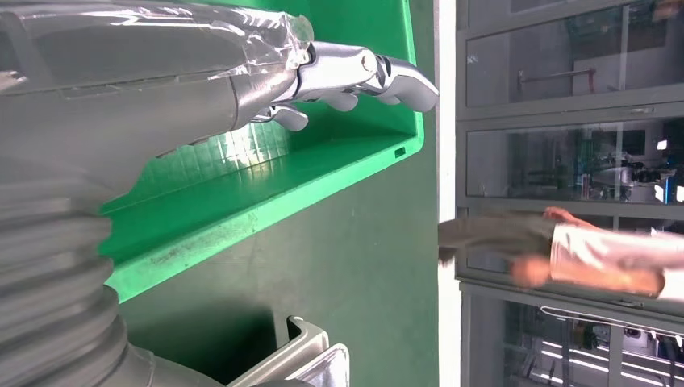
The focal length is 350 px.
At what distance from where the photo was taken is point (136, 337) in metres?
0.28

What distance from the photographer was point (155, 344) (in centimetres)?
28.8
